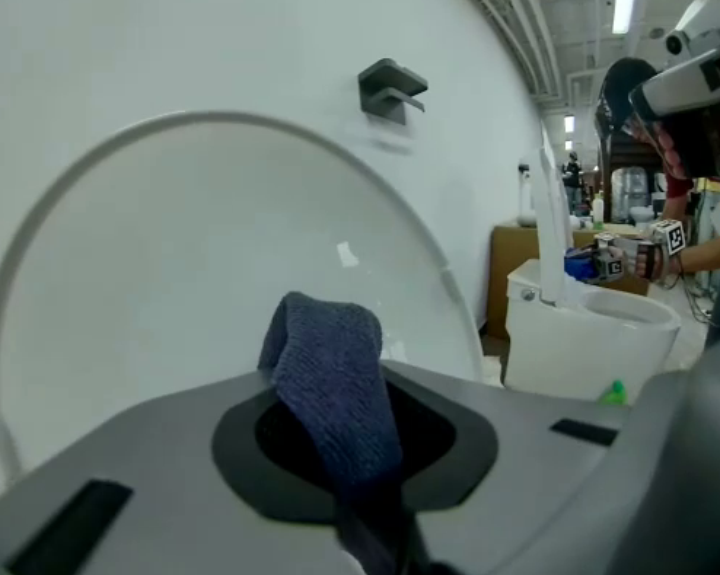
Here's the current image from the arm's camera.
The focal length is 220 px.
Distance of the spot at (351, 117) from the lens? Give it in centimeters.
around 40 centimeters

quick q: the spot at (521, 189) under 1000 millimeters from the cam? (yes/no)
no

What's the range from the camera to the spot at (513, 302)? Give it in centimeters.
around 75 centimeters

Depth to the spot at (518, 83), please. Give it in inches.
around 56 inches

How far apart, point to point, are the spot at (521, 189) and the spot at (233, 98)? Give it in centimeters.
around 201 centimeters

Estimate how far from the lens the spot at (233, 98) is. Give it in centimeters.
around 25 centimeters

